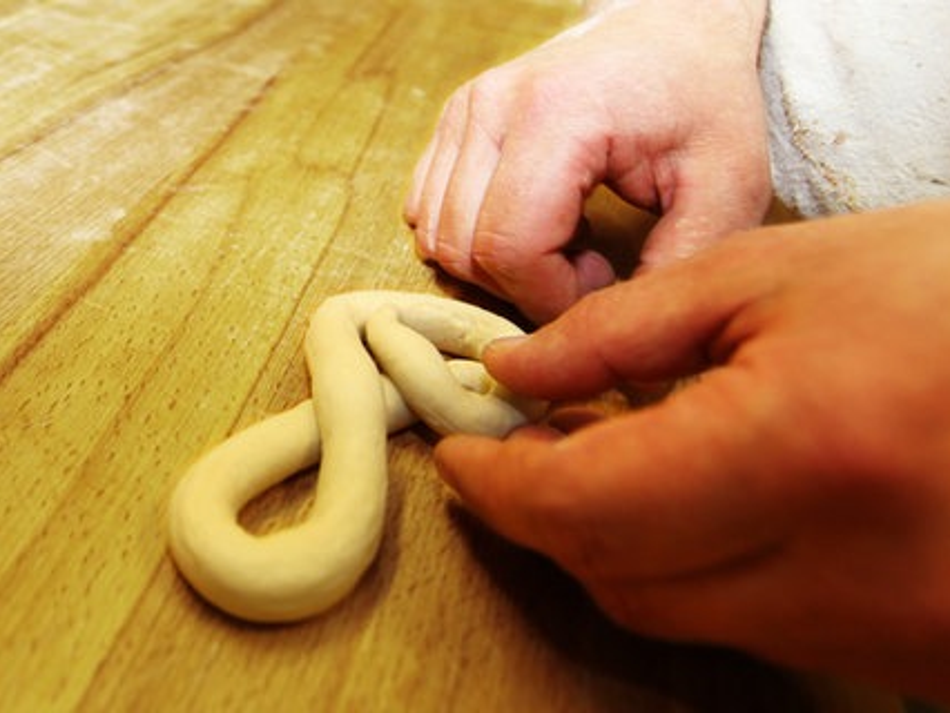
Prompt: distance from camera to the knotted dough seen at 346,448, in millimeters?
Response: Maybe 225 millimetres.

